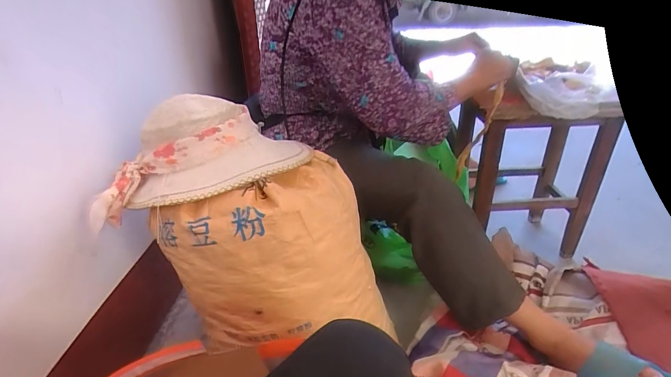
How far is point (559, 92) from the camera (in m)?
0.770
